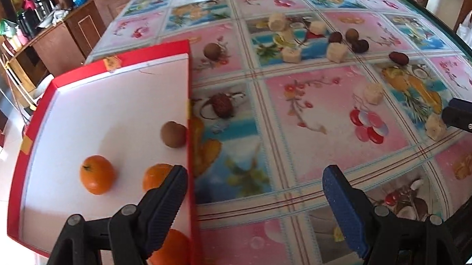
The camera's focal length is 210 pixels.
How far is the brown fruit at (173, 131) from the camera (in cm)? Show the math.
Physical span ≈ 2.3 cm
Endpoints: (172, 148), (174, 121)
Span in the image = √((174 - 172)² + (148 - 121)²) = 27 px
Depth = focal length × physical span / span in the image = 210 × 2.3 / 27 = 17.9 cm
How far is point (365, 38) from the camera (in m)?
0.285
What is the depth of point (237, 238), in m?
0.134
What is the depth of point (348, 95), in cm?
21.3
